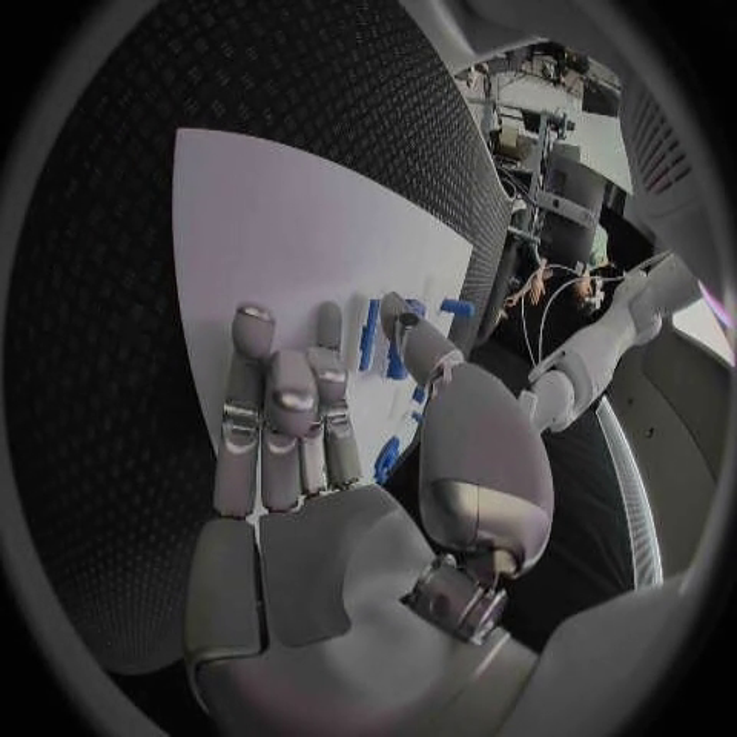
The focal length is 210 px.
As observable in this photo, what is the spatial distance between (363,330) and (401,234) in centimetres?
7.6

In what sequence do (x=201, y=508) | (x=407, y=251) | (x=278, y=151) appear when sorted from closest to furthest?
(x=278, y=151), (x=201, y=508), (x=407, y=251)

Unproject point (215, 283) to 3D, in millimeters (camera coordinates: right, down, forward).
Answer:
(-70, -31, 79)

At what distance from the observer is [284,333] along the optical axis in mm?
119

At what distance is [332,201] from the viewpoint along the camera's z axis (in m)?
0.107

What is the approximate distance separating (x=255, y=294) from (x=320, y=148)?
0.243 ft

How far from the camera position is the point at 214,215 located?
6.6cm

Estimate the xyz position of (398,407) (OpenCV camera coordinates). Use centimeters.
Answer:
(5.0, 5.0, 30.3)

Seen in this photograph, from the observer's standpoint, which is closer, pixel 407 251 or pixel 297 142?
pixel 297 142

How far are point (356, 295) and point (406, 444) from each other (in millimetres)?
368

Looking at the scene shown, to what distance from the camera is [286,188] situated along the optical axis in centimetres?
8.5

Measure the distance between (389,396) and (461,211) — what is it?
9.07 inches

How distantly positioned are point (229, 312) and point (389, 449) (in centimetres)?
29.9

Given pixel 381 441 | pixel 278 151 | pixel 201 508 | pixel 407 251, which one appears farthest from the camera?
pixel 381 441

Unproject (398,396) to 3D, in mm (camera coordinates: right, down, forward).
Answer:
(47, 35, 284)

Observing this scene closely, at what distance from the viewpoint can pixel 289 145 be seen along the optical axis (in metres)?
0.076

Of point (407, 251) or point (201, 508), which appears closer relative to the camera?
point (201, 508)

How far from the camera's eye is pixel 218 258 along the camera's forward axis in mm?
75

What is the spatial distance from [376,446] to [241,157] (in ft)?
1.018

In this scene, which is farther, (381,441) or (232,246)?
(381,441)

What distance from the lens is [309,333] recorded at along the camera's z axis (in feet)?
0.438

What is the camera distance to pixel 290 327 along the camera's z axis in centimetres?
12.1

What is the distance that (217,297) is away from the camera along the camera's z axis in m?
0.081
